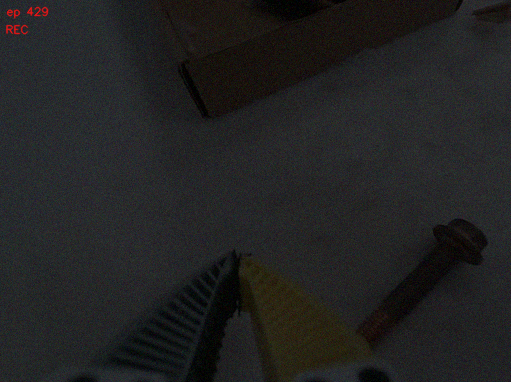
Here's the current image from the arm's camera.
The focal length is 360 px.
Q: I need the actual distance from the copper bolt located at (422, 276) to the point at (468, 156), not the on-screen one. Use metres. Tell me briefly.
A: I get 0.067m.
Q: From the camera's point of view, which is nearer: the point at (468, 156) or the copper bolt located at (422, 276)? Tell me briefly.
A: Pretty sure it's the copper bolt located at (422, 276).
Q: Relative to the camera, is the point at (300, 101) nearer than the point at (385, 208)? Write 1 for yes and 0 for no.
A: 0
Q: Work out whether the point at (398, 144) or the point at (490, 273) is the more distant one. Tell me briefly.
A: The point at (398, 144), by depth.
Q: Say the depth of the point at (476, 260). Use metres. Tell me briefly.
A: The point at (476, 260) sits about 0.147m away.
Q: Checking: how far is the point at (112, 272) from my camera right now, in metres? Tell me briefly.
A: 0.183m.
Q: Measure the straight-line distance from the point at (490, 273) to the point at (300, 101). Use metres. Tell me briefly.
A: Around 0.126m.
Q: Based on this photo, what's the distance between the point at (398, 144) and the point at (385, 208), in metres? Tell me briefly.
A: Estimated: 0.036m.
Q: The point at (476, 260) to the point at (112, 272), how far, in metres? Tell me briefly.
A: Around 0.167m, point to point.
